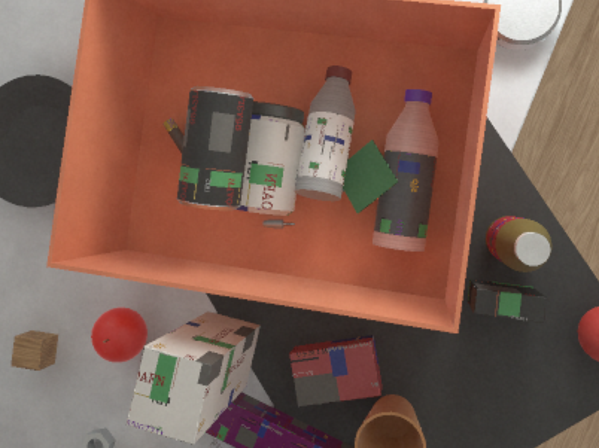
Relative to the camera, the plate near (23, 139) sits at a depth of 84.2cm.
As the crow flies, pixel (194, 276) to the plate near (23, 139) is 32.7cm.
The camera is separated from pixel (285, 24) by 74.9cm.
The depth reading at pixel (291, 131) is 71.3cm.
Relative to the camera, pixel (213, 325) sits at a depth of 75.2cm.
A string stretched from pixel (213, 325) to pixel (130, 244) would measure 15.9cm.
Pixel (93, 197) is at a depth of 71.9cm.
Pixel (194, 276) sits 69.3cm from the camera.
